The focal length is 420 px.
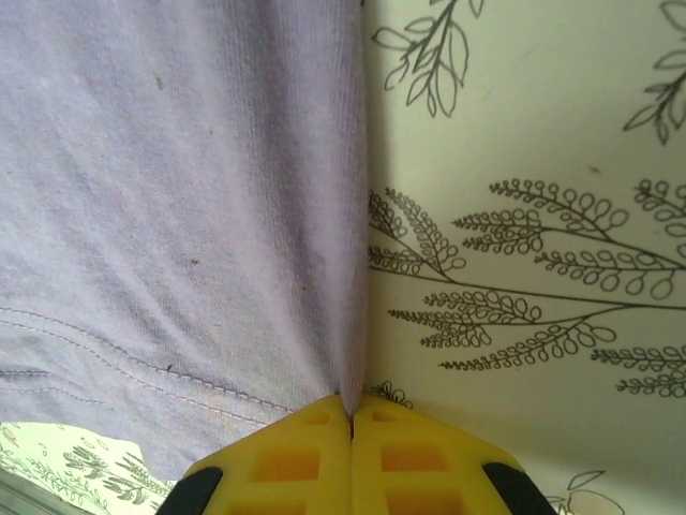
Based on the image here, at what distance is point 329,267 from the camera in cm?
7.9

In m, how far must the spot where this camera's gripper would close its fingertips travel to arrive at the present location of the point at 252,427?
0.034

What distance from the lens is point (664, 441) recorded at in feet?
0.221

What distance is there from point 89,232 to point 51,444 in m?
0.129

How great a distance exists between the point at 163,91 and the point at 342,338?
0.057m

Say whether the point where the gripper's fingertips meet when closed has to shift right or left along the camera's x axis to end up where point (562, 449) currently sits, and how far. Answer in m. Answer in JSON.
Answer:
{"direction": "right", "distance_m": 0.038}

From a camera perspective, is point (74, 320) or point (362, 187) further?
point (74, 320)

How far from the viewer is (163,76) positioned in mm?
75

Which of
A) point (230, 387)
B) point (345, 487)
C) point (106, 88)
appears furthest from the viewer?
point (230, 387)

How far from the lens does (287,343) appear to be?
3.68 inches

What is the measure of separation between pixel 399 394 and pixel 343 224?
0.126 feet

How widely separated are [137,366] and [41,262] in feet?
0.132

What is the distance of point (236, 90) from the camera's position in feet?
0.225

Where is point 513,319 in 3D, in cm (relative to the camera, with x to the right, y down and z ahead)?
(2.8, 1.0, 6.9)

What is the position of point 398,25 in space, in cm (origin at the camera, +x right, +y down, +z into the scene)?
(0.7, -3.2, 5.7)

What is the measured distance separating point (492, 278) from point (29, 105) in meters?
0.103

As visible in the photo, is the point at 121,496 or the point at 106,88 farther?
the point at 121,496

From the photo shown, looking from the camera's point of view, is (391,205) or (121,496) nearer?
(391,205)

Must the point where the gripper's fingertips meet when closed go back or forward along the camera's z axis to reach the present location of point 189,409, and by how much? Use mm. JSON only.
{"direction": "forward", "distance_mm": 27}

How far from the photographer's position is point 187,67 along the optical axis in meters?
0.071

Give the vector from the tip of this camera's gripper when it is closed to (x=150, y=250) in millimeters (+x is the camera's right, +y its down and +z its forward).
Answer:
(-48, -37, 6)

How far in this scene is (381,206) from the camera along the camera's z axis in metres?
0.070

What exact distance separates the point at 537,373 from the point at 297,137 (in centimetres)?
5.7

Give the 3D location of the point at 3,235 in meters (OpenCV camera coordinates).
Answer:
(-0.098, -0.006, 0.119)

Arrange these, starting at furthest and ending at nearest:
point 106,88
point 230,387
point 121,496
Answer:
1. point 121,496
2. point 230,387
3. point 106,88

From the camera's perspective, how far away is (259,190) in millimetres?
76

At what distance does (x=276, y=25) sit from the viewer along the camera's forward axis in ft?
0.206
